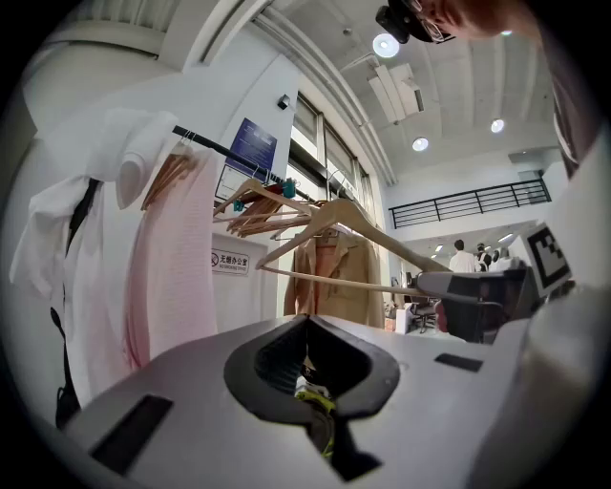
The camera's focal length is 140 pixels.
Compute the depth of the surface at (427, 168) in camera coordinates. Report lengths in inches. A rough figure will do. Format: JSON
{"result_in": 149}

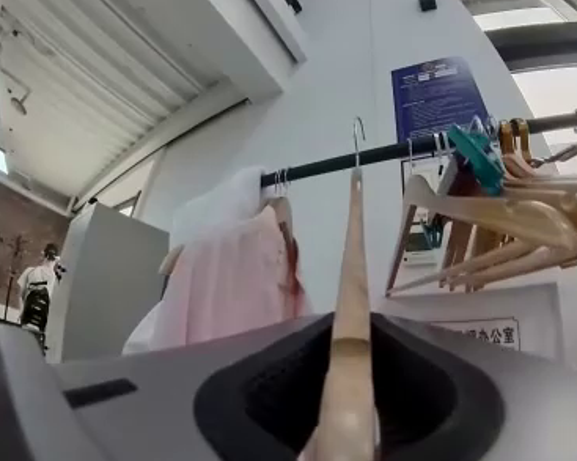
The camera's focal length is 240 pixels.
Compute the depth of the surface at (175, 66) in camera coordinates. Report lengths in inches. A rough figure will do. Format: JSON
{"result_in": 57}

